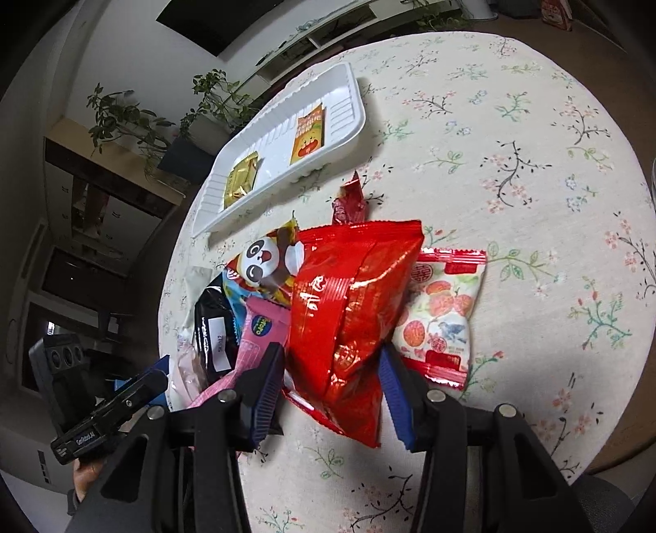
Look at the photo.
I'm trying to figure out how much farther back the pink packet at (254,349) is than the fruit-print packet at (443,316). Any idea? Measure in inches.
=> ~1.3 inches
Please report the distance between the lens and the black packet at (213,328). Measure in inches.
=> ~6.1 inches
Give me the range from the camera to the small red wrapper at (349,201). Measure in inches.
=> ~5.7 inches
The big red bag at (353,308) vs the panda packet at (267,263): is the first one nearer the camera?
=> Yes
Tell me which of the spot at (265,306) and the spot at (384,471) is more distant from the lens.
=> The spot at (265,306)
